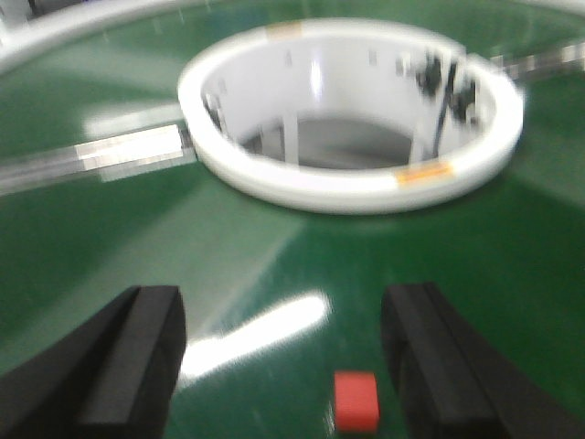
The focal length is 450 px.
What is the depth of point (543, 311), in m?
0.49
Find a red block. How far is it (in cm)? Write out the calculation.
Location: (356, 393)
Edge pixels: (335, 401), (377, 401)
Span in the image = 377 - 335 = 42 px
Actual span ~ 3.6 cm
Distance from the camera = focal length * actual span / span in the image = 450 * 3.6 / 42 = 38.6 cm
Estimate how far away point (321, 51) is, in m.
1.08
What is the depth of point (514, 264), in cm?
53.5
